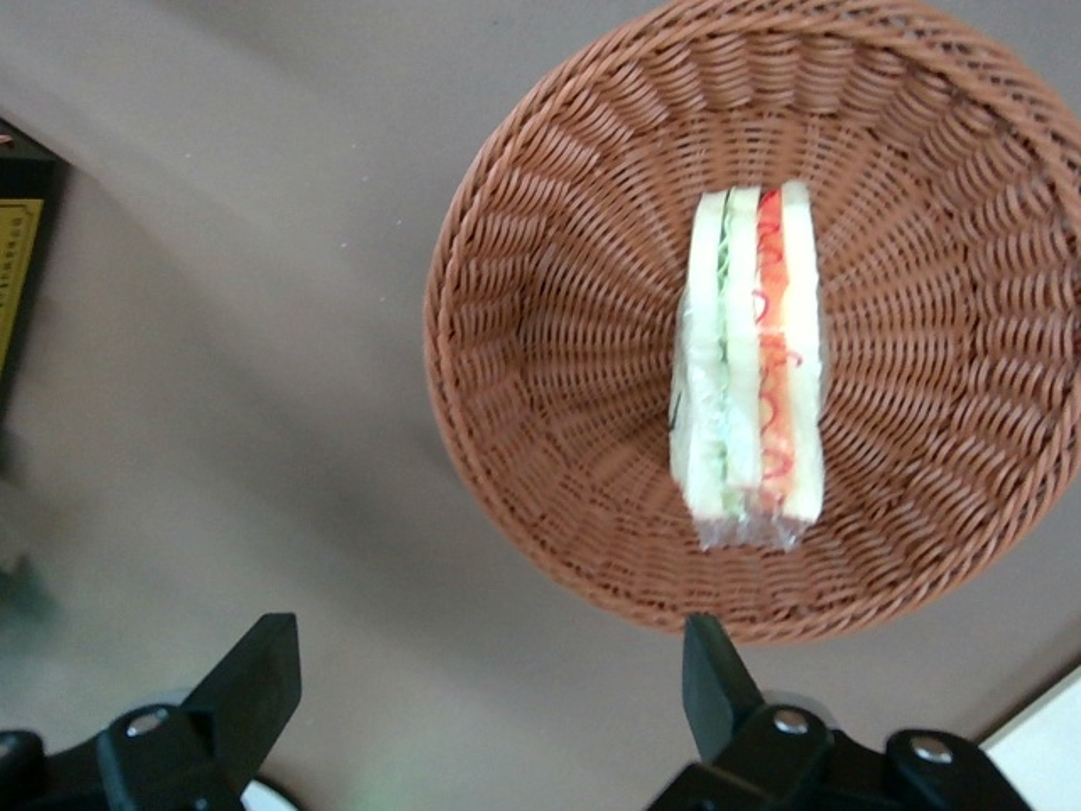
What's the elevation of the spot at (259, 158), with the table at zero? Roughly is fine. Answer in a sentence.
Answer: It's 0 inches up.
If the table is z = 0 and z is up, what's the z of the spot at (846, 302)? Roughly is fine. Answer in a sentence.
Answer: Its height is 1 inch.
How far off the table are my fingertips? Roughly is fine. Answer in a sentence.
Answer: The drop is 8 inches.
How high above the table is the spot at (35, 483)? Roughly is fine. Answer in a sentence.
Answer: It's 0 inches up.
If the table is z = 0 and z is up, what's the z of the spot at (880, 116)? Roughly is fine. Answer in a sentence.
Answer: Its height is 1 inch.
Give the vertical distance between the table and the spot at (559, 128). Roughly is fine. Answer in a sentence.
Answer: It's 2 inches up.
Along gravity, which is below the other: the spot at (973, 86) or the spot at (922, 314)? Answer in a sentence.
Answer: The spot at (922, 314) is lower.
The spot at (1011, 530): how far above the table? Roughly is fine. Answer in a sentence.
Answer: It's 2 inches up.
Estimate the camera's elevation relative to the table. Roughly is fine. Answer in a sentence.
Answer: It's 14 inches up.
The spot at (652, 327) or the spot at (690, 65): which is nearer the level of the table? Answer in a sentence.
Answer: The spot at (652, 327) is lower.
